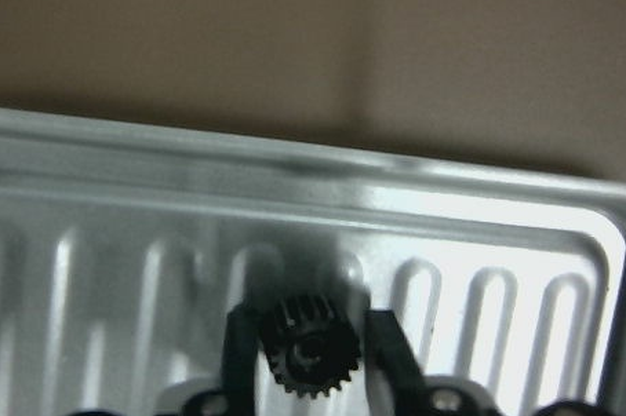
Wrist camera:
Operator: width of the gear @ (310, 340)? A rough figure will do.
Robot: That'd be about 0.02 m.
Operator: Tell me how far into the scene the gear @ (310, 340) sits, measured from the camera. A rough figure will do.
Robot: About 0.14 m from the camera.
